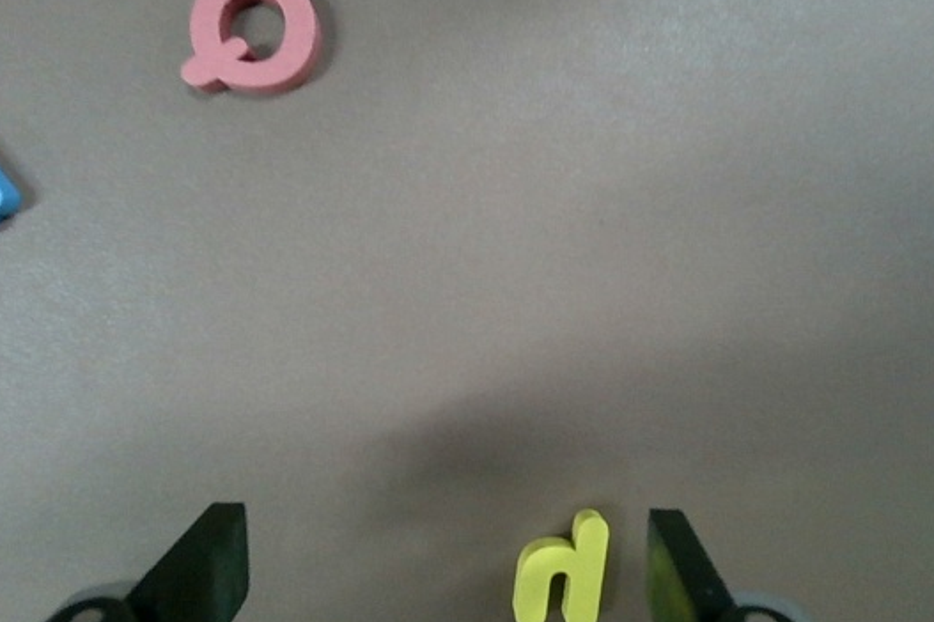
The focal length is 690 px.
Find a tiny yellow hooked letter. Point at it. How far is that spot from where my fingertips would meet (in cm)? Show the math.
Where the fingertips would meet: pixel (448, 541), depth ~ 16.4 cm
Tiny yellow hooked letter: pixel (585, 573), depth ~ 18.7 cm
Ahead = object depth - fingertip depth = 18.7 - 16.4 = 2.3 cm
Right of the fingertips ~ 3.6 cm
Down from the fingertips ~ 1.7 cm
Straight-line distance = sqrt(ahead**2 + right**2 + down**2) = sqrt(2.3**2 + 3.6**2 + 1.7**2) = 4.6 cm
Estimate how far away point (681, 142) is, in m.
0.19
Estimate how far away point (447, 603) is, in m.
0.19
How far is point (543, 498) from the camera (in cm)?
19.4
